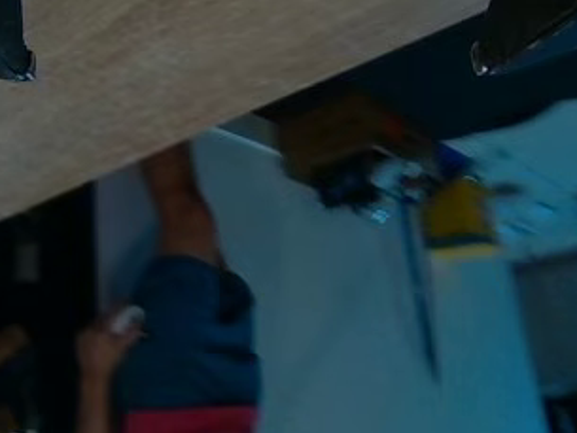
Estimate depth: the spot at pixel (244, 69).
0.422 metres

Estimate depth: the spot at pixel (106, 70).
0.404 metres

Estimate depth: the spot at pixel (252, 51).
0.405 metres

Estimate depth: the spot at pixel (159, 99).
0.445 metres

Estimate depth: the spot at pixel (97, 36).
0.369 metres

Estimate depth: the spot at pixel (386, 40).
0.414 metres

What is the true 3D distance from the spot at pixel (159, 99) to the spot at pixel (244, 69)?
0.059 metres

